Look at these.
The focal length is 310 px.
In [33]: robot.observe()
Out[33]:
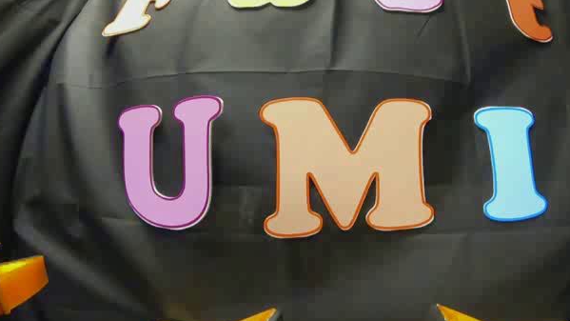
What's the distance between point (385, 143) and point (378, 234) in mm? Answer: Approximately 219 millimeters.
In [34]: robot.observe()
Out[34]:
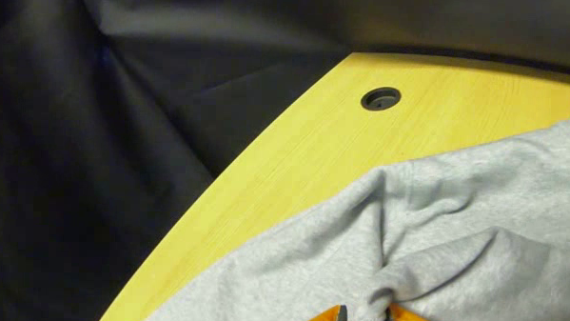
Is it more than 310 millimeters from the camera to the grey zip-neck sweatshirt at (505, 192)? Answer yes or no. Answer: No.
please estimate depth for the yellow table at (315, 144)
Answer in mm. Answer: Approximately 386 millimeters.
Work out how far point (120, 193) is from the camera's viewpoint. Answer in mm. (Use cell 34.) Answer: Approximately 811 millimeters.
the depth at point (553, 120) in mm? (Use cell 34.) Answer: Approximately 238 millimeters.
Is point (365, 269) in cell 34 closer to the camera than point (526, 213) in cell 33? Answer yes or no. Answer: Yes.
